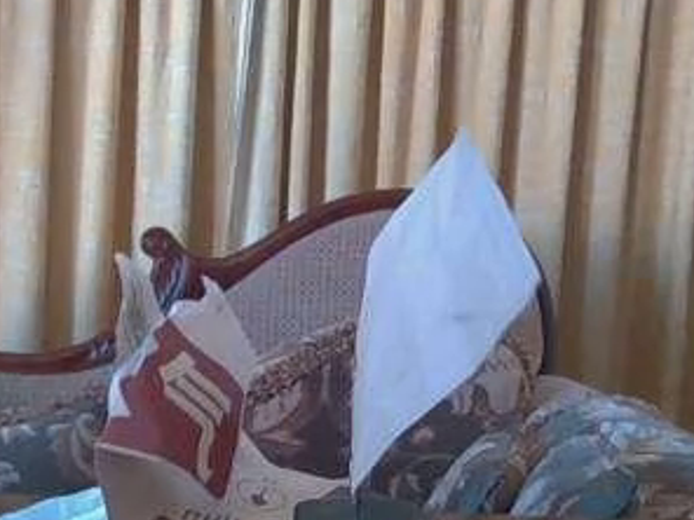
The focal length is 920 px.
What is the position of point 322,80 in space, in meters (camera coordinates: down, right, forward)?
(-0.457, -0.064, 2.377)

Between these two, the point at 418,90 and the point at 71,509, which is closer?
the point at 71,509

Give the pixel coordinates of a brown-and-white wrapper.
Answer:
(179, 415)

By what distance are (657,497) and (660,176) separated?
1.558 meters

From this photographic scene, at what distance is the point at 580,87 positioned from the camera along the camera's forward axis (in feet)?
8.052

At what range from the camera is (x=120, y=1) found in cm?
227.4

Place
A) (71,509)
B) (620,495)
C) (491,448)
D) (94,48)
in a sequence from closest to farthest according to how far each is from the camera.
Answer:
(71,509) < (620,495) < (491,448) < (94,48)

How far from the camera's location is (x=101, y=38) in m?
2.270

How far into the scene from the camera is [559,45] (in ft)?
8.002

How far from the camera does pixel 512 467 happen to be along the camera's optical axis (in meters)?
1.294

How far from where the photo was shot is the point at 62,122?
2273mm

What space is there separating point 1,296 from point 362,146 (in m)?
0.999

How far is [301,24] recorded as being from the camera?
7.706ft

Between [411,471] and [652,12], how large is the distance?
5.072 feet

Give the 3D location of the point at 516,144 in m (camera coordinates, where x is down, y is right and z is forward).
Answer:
(-0.303, 0.446, 2.458)

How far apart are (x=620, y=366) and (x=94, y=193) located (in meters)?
1.460

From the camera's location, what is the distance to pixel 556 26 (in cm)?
243.8

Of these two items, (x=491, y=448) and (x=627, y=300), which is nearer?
(x=491, y=448)
